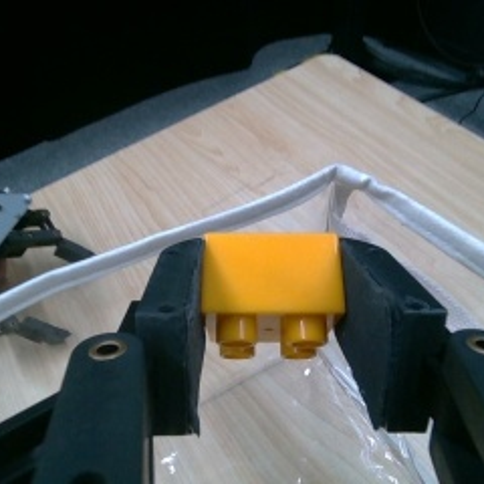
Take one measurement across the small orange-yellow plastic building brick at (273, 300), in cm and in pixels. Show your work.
True span ~ 2.5 cm
Endpoints: (273, 234), (273, 339)
Span in pixels = 339 - 234 = 105 px
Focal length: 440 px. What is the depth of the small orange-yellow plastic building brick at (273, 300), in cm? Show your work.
Depth = focal length * true span / span in pixels = 440 * 2.5 / 105 = 10.5 cm
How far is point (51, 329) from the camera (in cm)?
36.7
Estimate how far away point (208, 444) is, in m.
0.32
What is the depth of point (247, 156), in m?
0.51
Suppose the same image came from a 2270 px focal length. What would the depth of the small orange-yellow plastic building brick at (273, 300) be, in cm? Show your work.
Depth = focal length * true span / span in pixels = 2270 * 2.5 / 105 = 54.0 cm
